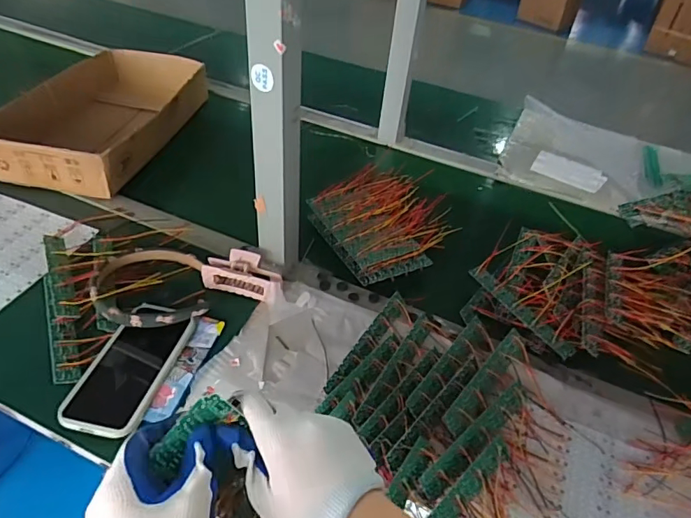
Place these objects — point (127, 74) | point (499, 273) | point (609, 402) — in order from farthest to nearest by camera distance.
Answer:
point (127, 74), point (499, 273), point (609, 402)

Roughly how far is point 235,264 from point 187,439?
1.057ft

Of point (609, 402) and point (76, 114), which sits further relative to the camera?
point (76, 114)

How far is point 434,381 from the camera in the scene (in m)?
0.564

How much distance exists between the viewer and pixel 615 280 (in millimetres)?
711

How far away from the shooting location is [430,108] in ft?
3.593

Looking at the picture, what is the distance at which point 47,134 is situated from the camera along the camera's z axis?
885mm

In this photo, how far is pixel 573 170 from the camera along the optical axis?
37.36 inches

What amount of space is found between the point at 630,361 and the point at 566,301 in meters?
0.104

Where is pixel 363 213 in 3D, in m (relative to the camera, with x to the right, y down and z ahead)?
(0.028, -0.069, 0.750)

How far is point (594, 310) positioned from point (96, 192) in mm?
739

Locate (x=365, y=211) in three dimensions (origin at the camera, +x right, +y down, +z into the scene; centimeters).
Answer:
(3.2, -7.3, 75.6)

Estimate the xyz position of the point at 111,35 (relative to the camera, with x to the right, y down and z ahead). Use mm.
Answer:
(-1023, -979, 2208)

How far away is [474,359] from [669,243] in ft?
1.430

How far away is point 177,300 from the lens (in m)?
0.659

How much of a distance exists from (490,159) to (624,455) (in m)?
0.603

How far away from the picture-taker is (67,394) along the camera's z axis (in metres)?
0.534

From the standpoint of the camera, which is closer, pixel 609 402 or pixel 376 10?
pixel 609 402

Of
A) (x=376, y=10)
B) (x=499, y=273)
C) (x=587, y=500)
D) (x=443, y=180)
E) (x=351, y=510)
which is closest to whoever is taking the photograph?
(x=351, y=510)

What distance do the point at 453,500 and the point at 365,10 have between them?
1.098 metres

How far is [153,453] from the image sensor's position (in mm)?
341

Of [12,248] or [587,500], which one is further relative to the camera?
[12,248]

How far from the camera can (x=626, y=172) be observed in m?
0.921
